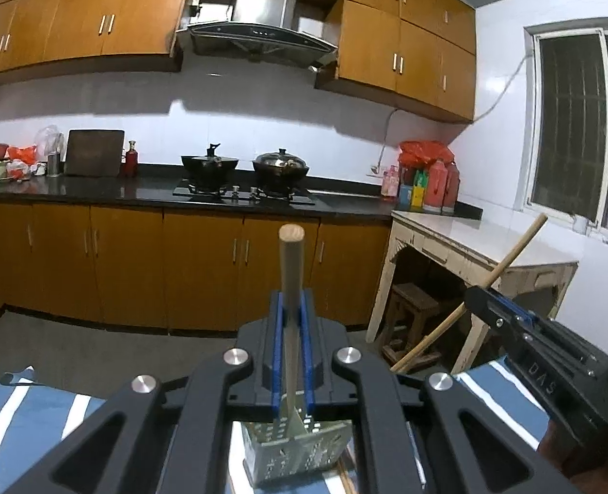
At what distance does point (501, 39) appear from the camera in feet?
4.51

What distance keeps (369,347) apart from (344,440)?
1435 millimetres

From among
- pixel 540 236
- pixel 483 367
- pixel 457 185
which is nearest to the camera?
pixel 483 367

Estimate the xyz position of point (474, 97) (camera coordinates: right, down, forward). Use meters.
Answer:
(1.296, -1.082, 1.750)

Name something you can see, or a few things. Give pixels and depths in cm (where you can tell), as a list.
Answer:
- round pale wooden chopstick (291,268)
- blue-and-white striped cloth (26,419)
- perforated square metal utensil holder (300,450): 29.2 cm

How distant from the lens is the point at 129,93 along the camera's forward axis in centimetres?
146.8

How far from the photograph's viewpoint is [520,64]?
1289 millimetres

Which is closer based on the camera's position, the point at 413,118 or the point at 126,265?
the point at 126,265

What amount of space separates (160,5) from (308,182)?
4.868 ft

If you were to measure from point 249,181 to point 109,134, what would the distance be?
0.99m

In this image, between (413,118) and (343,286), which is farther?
(413,118)

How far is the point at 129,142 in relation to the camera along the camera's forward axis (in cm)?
157.0

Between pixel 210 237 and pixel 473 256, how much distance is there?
1.15 m

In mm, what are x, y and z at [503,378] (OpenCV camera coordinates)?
(505, 343, 577)

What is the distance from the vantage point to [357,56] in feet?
4.73

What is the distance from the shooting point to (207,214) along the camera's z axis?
1.32 m

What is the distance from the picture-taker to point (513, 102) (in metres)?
1.43

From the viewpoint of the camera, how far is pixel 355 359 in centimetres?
7.7
